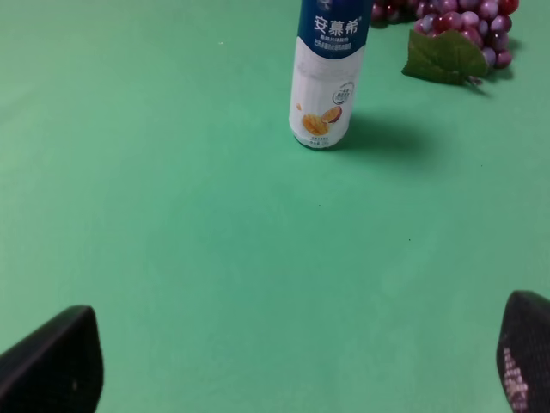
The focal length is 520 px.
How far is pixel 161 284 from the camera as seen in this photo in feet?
1.133

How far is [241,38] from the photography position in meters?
0.480

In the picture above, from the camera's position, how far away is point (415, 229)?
0.372 metres

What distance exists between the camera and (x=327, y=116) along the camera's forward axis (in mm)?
374

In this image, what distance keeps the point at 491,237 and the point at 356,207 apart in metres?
0.096

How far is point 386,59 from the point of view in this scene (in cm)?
46.9

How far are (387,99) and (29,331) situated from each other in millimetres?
319

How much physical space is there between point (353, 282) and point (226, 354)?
0.095 m

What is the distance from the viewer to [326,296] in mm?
343

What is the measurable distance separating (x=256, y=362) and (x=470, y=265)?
0.159m

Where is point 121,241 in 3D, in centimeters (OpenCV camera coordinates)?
(-10.5, 2.6, 36.2)

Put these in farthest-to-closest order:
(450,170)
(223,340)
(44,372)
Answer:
(450,170)
(223,340)
(44,372)

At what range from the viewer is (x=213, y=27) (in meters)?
0.488

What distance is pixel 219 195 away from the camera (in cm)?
38.4

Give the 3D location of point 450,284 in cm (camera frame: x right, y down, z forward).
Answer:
(11.7, 5.4, 34.9)

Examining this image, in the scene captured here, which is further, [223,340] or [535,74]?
[535,74]

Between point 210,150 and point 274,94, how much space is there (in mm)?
79

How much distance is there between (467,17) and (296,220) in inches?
8.96

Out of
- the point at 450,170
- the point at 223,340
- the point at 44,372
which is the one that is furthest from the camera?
the point at 450,170

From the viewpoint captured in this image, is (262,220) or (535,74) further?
(535,74)

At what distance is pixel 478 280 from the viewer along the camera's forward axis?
0.351 metres

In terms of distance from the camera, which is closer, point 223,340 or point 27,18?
point 223,340

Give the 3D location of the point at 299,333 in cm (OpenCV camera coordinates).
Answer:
(1.6, 8.2, 32.9)
